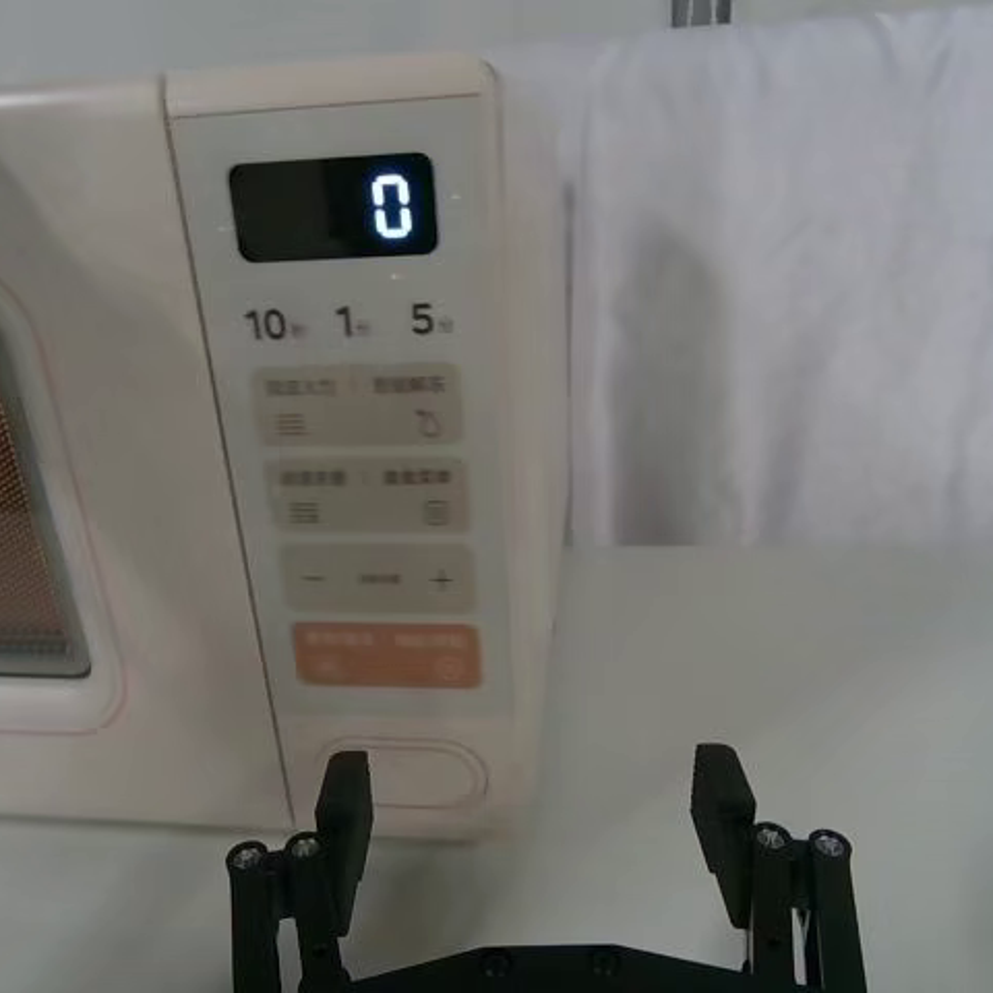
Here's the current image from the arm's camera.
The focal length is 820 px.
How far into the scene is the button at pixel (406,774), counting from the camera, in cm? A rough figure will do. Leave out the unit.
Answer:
27
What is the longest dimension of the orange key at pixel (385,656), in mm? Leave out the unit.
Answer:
59
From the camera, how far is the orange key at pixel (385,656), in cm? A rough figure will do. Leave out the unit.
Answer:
25
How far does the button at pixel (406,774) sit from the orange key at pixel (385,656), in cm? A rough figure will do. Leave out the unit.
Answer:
5
